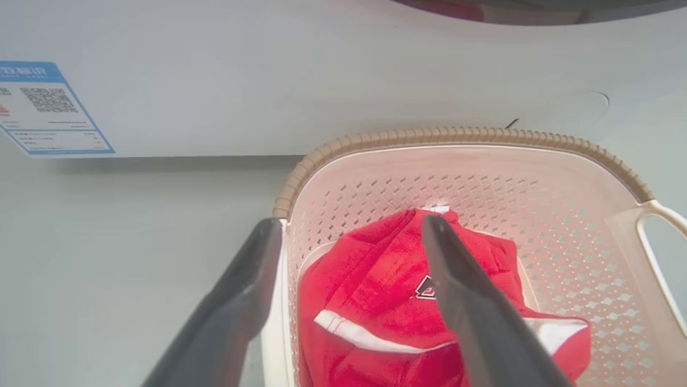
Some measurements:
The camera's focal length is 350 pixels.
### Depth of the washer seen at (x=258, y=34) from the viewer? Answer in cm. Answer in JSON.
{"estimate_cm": 21.8}

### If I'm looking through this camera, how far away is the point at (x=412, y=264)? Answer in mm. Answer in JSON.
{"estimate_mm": 277}

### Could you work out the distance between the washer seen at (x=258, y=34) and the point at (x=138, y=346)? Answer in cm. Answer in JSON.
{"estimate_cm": 26.5}

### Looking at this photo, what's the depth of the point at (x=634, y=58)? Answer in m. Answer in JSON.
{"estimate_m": 0.270}

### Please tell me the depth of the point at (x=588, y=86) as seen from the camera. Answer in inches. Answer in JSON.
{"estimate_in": 11.9}

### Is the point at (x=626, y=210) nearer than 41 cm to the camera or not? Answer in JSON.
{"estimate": true}

